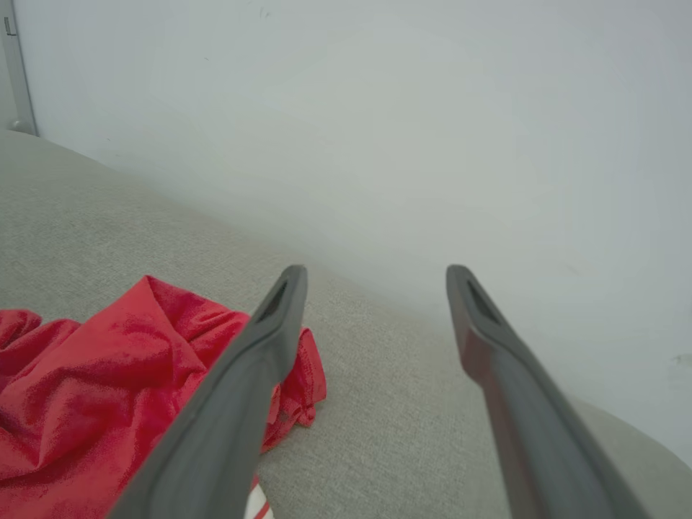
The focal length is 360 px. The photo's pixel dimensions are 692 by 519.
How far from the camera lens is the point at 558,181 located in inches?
17.71

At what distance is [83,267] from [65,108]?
72.0 cm

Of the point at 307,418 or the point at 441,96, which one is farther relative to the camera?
the point at 441,96

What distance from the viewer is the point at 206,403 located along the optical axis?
0.07 metres

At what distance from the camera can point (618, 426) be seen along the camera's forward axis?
0.37 meters

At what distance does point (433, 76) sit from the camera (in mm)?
465

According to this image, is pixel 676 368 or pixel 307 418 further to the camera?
pixel 676 368

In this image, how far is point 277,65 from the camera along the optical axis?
55.6 cm

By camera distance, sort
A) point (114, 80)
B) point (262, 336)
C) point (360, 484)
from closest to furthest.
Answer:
point (262, 336)
point (360, 484)
point (114, 80)

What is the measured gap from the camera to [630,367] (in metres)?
0.50

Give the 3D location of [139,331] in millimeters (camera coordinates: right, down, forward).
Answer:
(-130, 46, 232)

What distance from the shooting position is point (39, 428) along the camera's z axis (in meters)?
0.20

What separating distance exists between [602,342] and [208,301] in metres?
0.55

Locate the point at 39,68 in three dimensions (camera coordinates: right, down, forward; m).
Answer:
(-0.705, -0.440, 0.828)

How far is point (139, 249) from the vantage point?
396 millimetres

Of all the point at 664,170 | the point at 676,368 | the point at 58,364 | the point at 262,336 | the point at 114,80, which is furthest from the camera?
the point at 114,80

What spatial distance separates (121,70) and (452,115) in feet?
2.14

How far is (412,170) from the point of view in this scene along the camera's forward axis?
527 millimetres

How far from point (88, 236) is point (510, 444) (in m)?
0.45

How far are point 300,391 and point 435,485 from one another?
0.395ft

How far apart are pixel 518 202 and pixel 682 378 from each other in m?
0.36

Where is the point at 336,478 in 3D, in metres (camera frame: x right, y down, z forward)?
(-0.007, 0.150, 0.242)

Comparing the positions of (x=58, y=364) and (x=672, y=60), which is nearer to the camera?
(x=58, y=364)
